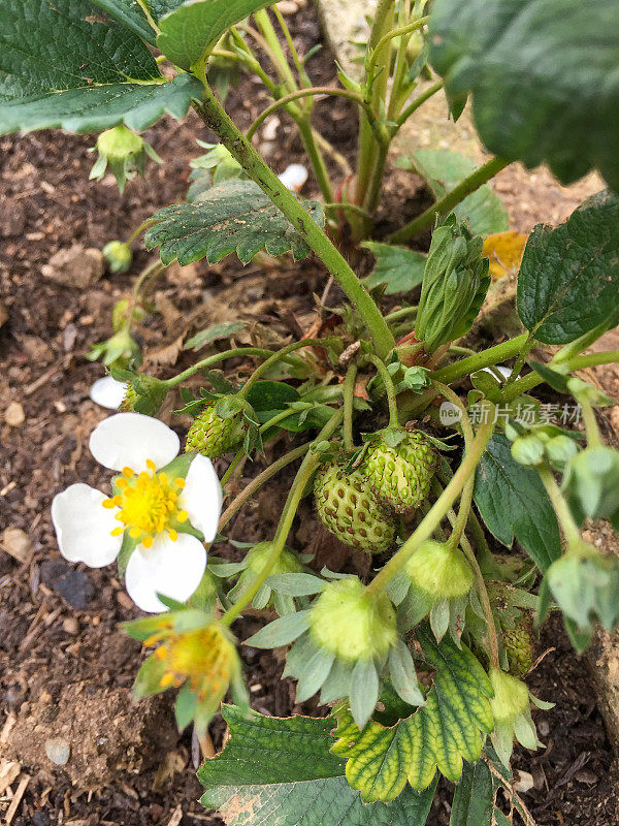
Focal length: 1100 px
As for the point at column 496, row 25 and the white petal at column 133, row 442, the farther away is the white petal at column 133, row 442.
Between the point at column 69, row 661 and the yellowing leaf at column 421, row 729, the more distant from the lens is the point at column 69, row 661.
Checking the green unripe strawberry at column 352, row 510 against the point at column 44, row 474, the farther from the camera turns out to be the point at column 44, row 474.
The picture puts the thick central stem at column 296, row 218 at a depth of 6.8 inches.
